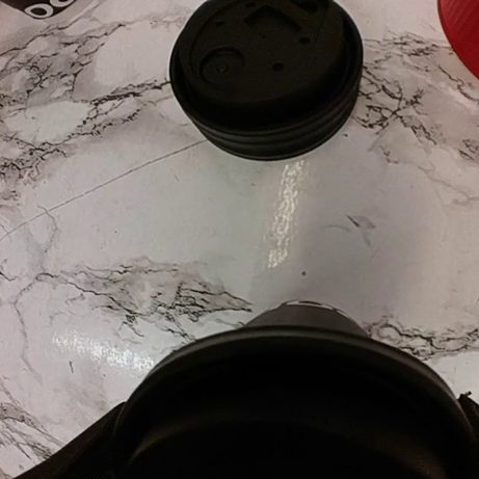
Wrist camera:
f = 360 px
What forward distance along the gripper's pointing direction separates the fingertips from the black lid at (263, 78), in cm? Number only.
8.4
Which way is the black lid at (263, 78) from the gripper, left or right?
left
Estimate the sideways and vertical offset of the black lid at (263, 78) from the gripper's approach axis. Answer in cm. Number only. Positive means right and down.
-1.1, -9.0
